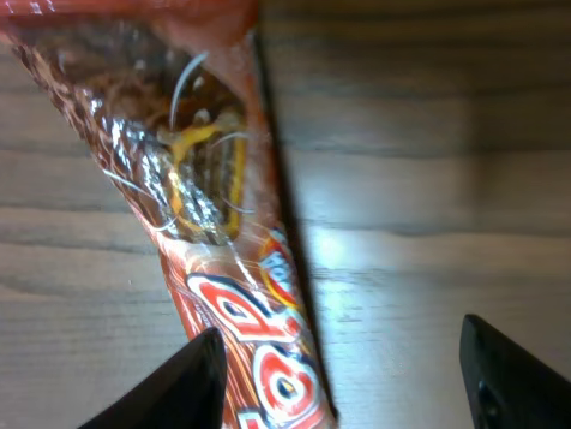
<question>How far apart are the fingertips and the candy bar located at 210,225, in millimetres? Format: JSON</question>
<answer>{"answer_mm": 45}</answer>
